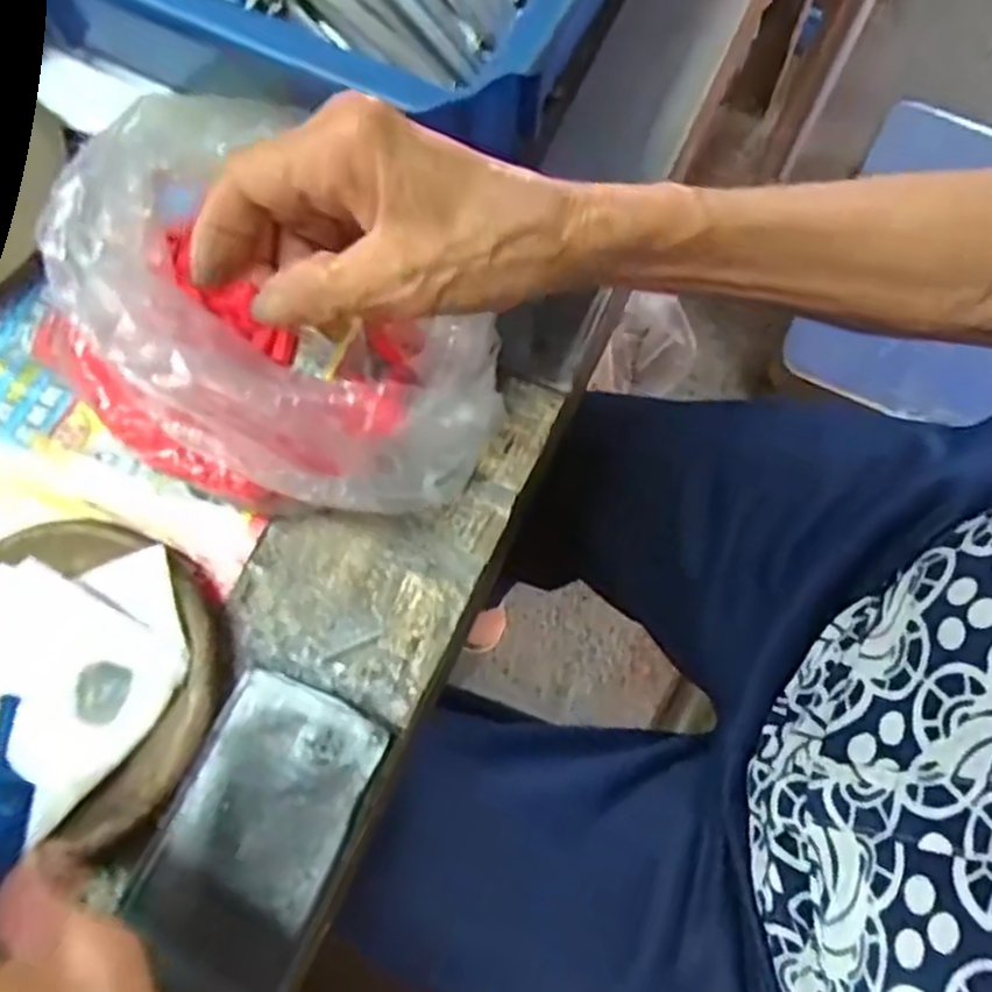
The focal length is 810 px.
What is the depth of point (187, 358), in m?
0.230
